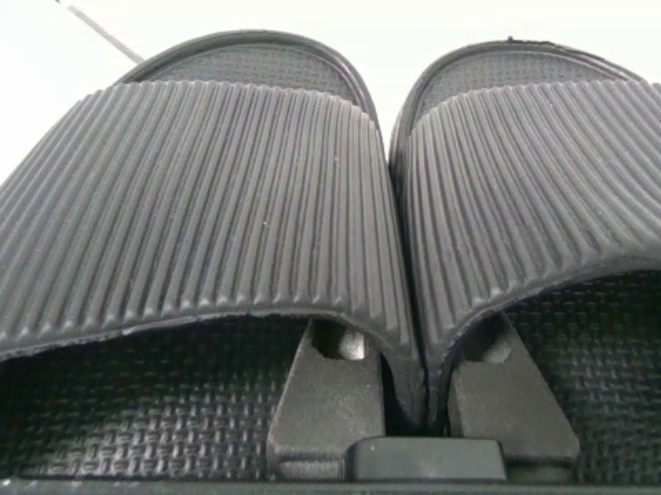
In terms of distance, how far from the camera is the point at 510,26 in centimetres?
36.1

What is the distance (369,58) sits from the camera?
35.9 cm

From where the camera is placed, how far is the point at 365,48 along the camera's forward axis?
0.365m

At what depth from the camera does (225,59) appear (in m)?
0.155

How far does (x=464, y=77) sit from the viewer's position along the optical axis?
0.158 metres

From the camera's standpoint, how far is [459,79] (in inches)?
6.20

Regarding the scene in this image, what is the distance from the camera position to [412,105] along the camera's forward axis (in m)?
0.144

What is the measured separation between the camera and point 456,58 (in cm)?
16.2
